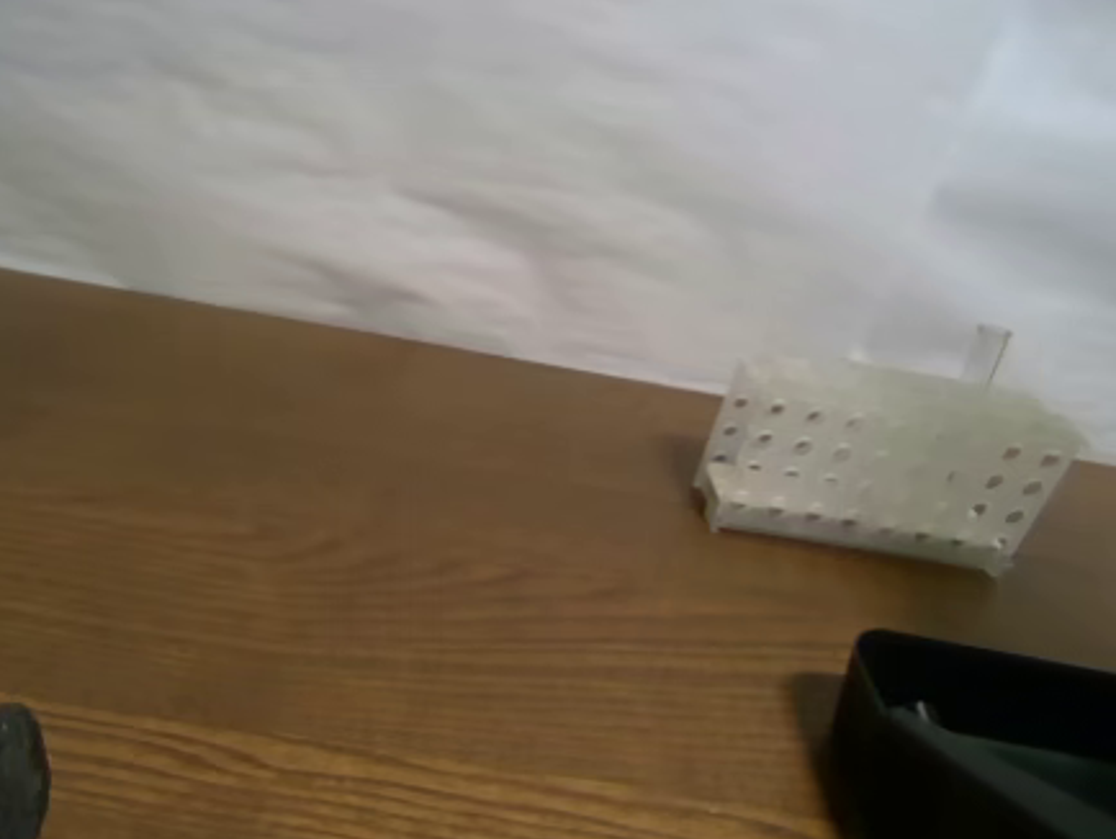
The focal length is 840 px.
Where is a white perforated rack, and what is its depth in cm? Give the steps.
Position in the image: (893, 461)
Opposite edges: (712, 434), (1055, 488)
Apparent size = sqrt((1055 - 712)**2 + (488 - 434)**2) = 347 px
Real size ~ 18.8 cm
Depth = focal length * real size / apparent size = 840 * 18.8 / 347 = 45.5 cm
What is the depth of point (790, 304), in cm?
61.3
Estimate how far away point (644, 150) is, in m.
0.56
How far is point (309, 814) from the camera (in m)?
0.28
